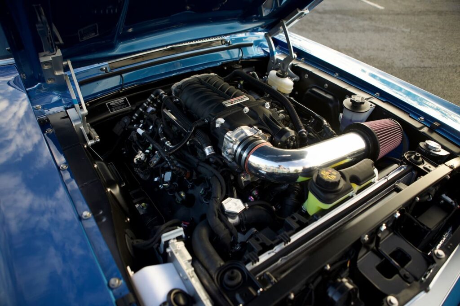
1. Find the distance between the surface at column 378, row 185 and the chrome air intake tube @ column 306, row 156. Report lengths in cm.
22.0
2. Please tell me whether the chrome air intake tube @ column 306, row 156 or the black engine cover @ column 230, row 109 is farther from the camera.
black engine cover
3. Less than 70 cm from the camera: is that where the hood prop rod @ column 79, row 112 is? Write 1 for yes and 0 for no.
0
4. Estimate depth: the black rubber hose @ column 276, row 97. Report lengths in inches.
49.1
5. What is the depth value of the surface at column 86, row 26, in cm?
112.5
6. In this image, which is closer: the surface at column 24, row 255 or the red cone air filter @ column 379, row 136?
surface at column 24, row 255
